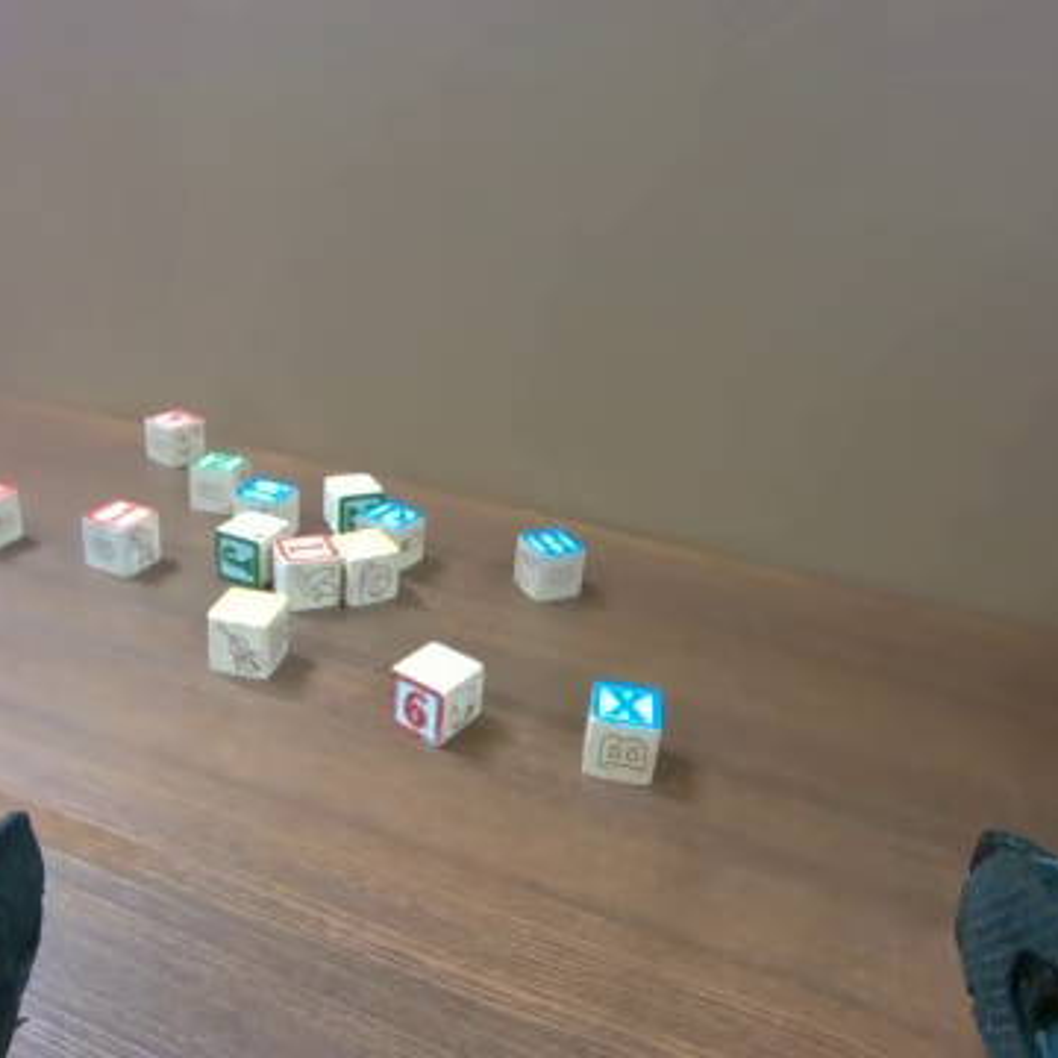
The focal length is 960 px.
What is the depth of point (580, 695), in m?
0.462
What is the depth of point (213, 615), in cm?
44.3
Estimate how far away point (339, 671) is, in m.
0.461
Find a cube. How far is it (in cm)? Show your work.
Position in the image: (436, 674)
Opposite edges: (439, 645), (439, 745)
Size in pixels = 745 - 645 = 100 px
True size ≈ 4.4 cm
Distance = focal length · true size / size in pixels = 960 · 4.4 / 100 = 42.2 cm
